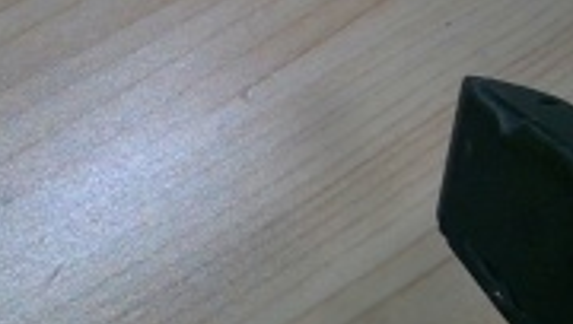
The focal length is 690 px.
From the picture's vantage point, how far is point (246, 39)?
140 mm

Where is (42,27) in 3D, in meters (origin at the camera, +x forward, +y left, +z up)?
(0.124, 0.046, 0.026)

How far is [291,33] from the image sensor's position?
14.4 cm

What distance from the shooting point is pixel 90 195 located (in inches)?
4.45

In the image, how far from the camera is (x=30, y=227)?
4.20 inches

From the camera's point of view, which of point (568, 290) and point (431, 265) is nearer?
point (568, 290)

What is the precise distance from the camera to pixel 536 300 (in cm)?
8.9

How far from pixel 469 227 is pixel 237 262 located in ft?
0.122

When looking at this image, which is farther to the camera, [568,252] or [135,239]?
[135,239]

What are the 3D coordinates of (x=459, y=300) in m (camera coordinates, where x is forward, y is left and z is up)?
(0.129, -0.028, -0.024)

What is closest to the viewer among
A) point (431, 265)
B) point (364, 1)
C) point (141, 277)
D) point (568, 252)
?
point (568, 252)

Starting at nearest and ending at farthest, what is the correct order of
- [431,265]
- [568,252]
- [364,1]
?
[568,252] → [431,265] → [364,1]

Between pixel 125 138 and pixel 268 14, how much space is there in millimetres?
44

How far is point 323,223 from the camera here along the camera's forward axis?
126 millimetres

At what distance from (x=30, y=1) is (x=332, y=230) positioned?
0.233ft

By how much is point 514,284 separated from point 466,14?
3.40 inches

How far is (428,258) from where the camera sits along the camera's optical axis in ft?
0.429

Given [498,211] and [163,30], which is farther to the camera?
[163,30]

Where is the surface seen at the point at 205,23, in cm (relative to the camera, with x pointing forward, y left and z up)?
(13.8, 1.6, 2.8)

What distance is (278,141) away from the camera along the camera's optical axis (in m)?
0.131

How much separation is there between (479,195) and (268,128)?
4.5 centimetres

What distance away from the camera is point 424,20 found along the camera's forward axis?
0.159m

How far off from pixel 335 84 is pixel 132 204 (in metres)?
0.050
